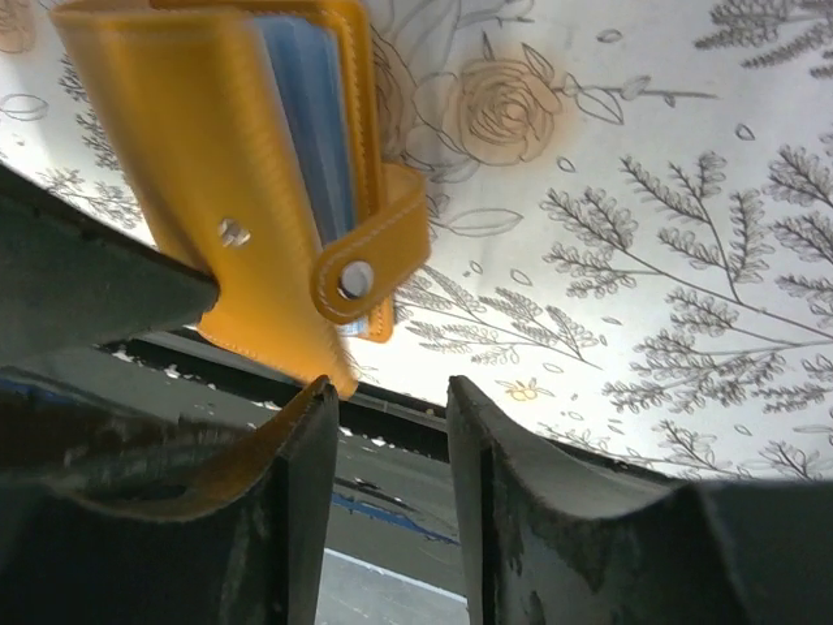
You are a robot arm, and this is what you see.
Since the wallet won't move, the floral-print cloth at (674, 289) must go to the left in the image to meet it.
The answer for where the wallet is vertically in the image relative to the floral-print cloth at (674, 289) is up.
